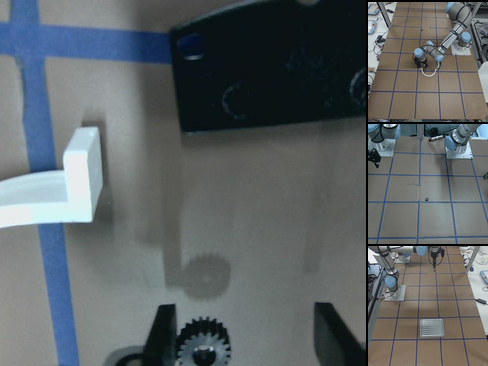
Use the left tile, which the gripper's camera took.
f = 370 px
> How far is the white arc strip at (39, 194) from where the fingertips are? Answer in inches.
3.9
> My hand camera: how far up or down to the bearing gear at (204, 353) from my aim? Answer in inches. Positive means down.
0.3
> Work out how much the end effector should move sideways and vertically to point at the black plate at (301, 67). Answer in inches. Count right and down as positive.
0.6, -4.0
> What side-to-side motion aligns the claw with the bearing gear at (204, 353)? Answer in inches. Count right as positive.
-0.7
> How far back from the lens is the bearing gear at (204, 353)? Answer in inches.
5.9
